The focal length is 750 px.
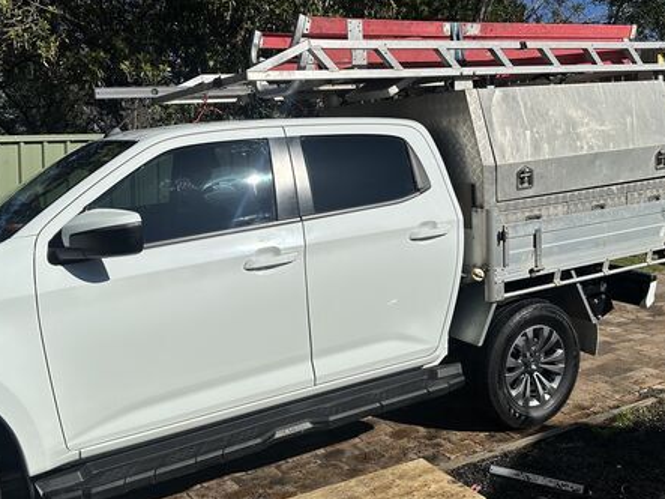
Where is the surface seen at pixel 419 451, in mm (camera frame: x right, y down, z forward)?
(542, 1258, 4721)

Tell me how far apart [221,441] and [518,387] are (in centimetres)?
217

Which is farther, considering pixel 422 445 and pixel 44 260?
pixel 422 445

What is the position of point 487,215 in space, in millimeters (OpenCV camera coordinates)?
(913, -200, 4457)

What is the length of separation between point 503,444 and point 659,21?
17942 millimetres

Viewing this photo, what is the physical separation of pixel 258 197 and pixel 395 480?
164 centimetres

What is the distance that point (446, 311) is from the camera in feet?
14.8

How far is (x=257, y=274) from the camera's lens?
3.70 metres

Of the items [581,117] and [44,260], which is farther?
[581,117]

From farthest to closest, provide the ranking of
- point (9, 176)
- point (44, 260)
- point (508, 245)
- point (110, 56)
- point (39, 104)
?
point (39, 104) > point (110, 56) > point (9, 176) > point (508, 245) > point (44, 260)

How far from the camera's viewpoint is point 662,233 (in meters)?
5.32

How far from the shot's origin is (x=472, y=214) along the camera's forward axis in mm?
4535

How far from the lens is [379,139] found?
4.39 m

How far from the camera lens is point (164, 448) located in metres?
3.50

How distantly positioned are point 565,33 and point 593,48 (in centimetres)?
24

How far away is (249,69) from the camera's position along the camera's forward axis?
3813 millimetres

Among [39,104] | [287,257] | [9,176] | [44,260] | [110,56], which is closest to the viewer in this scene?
[44,260]

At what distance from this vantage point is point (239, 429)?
3697 millimetres

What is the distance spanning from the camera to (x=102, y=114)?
12272mm

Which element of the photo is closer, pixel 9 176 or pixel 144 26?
pixel 9 176

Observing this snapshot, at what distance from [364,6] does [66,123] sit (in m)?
6.20

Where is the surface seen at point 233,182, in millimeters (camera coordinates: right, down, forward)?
(-503, -339, 3816)

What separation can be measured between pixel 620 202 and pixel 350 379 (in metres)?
2.34
